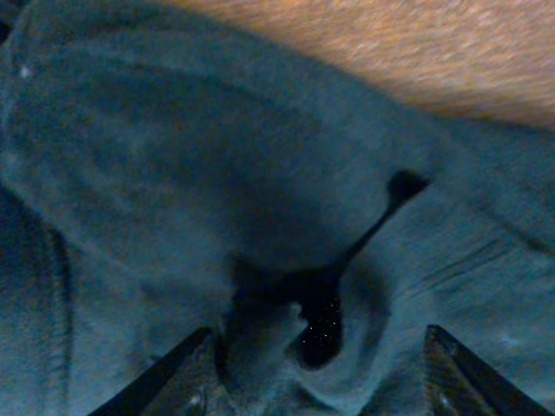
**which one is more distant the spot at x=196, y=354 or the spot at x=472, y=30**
Between the spot at x=472, y=30 and the spot at x=196, y=354, the one that lies farther from the camera is the spot at x=472, y=30.

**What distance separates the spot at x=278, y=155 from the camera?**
The spot at x=278, y=155 appears at a camera distance of 0.094m.

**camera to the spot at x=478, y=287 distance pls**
In this image, the depth of the spot at x=478, y=287 is roughly 0.103m.

